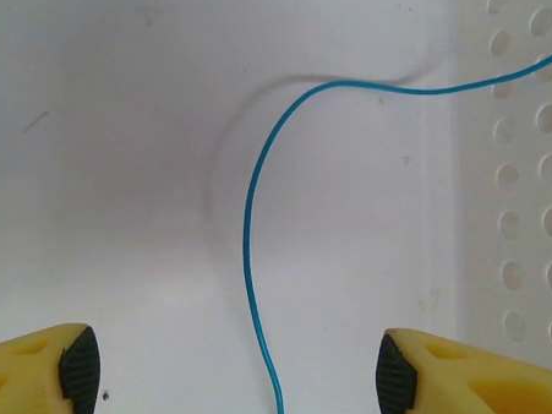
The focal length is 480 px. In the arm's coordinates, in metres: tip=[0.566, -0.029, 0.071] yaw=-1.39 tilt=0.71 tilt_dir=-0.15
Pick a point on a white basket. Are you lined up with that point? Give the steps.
White basket: at (83, 50)
Spot straight below the gripper: (193, 326)
Offset right in the picture ≈ -0.035 m
Offset up in the picture ≈ 0.080 m
Picture right, in the arm's axes = (cos(yaw), sin(yaw)) = (cos(-1.39), sin(-1.39)) = (0.180, -0.984)
Picture up, in the arm's axes = (-sin(yaw), cos(yaw)) = (0.984, 0.180)
Move = offset right × picture right + offset up × picture up = -0.035 × (0.180, -0.984) + 0.080 × (0.984, 0.180) = (0.072, 0.049) m
Target = tip + move = (0.566, -0.029) + (0.072, 0.049) = (0.638, 0.020) m
Length of the move = √(0.072² + 0.049²) = 0.087 m
Lined up (within 0.02 m)? 0.087 ≥ 0.02, so no
